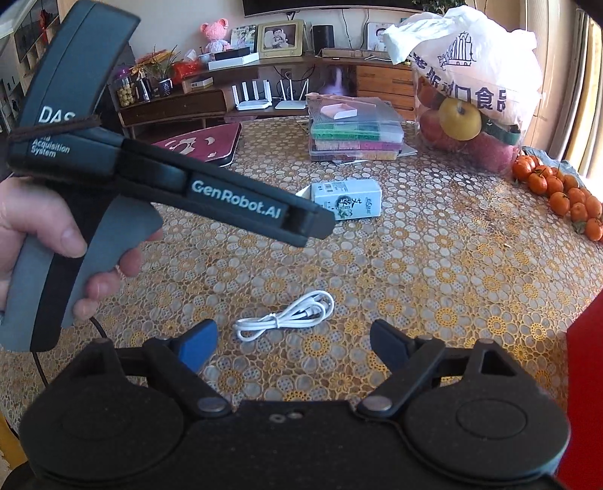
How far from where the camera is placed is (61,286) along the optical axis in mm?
109

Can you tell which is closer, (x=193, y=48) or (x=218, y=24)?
(x=218, y=24)

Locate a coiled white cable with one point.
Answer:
(288,314)

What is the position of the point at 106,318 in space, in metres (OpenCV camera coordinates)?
(-0.189, 0.061, 0.229)

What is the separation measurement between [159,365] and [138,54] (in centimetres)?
281.6

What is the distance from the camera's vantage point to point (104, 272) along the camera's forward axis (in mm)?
127

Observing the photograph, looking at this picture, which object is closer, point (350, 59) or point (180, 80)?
point (350, 59)

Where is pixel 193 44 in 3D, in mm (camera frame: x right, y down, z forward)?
(-776, -1614, 1570)

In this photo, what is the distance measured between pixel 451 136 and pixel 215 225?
0.35 m

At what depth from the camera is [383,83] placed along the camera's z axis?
3.955 feet

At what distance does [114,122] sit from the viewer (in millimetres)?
1998

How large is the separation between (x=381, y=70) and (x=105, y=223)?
150.5 cm

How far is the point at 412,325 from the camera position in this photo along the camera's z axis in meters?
0.20

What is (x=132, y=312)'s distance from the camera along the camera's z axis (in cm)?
23.2

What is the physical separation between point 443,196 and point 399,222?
0.09m

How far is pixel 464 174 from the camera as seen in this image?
34.4cm

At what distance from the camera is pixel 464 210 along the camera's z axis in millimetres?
289

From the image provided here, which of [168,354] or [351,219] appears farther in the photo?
[351,219]
